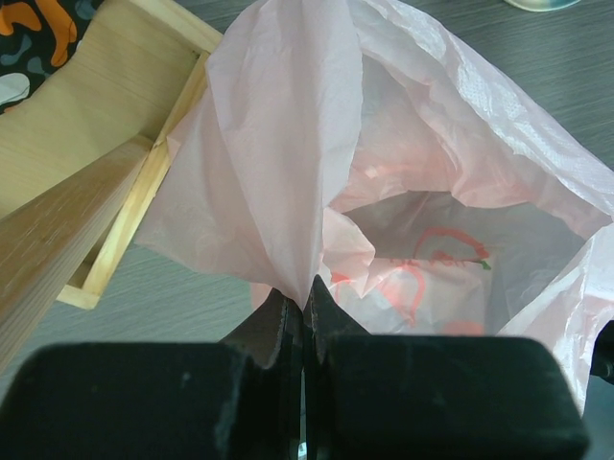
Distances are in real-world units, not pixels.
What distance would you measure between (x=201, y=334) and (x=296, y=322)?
32.6 cm

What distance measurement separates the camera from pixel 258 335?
8.4cm

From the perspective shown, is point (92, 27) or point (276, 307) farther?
point (92, 27)

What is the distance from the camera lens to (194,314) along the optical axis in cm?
38.2

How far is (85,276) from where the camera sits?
300mm

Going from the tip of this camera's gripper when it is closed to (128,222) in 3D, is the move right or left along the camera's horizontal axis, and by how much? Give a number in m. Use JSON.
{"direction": "left", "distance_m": 0.134}

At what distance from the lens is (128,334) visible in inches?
14.57

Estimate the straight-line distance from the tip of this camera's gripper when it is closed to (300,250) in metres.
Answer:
0.031

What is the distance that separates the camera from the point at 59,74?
0.936ft

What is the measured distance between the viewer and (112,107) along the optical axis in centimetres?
30.2

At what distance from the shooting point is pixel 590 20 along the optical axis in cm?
39.9

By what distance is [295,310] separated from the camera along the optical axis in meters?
0.104

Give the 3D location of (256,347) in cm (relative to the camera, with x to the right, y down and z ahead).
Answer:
(-1.1, 2.4, 7.7)

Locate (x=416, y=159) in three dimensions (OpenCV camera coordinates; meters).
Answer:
(0.096, -0.064, 0.333)

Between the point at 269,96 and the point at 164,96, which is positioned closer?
the point at 269,96

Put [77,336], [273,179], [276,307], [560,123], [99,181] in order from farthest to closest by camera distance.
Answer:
[560,123] > [77,336] > [99,181] > [273,179] > [276,307]

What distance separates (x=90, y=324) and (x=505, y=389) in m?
0.402

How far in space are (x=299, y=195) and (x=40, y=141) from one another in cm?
27.7

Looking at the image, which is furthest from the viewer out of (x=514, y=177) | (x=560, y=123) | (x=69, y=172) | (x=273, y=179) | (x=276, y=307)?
(x=560, y=123)

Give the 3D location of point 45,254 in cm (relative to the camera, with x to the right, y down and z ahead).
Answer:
(-6.5, 0.6, 9.3)

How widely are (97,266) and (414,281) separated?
10.64 inches

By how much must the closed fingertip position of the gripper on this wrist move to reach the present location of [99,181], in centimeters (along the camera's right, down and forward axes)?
(-8.5, -4.0, 0.9)

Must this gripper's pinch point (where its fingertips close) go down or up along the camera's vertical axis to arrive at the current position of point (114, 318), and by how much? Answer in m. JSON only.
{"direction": "down", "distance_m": 0.065}

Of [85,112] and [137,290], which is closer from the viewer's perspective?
[85,112]

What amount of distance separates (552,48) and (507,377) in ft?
1.597

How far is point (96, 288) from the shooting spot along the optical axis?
0.296 meters

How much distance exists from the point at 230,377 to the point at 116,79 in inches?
13.00
